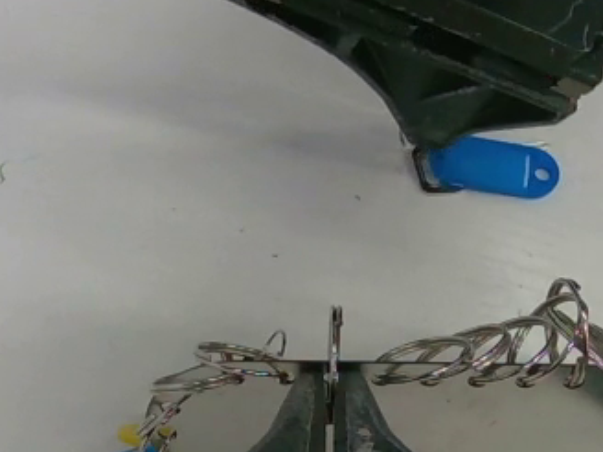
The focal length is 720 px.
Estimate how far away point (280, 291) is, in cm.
24.5
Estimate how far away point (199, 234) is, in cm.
25.7
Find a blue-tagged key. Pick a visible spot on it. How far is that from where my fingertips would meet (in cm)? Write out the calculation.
Where the fingertips would meet: at (330, 387), depth ≈ 14.9 cm
Blue-tagged key: at (484, 166), depth ≈ 25.9 cm
Ahead = object depth - fingertip depth = 25.9 - 14.9 = 11.0 cm
Right of the fingertips ≈ 5.4 cm
Down from the fingertips ≈ -6.6 cm
Total distance = √(ahead² + right² + down²) = √(11.0² + 5.4² + (-6.6)²) = 13.9 cm
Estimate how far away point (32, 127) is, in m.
0.282
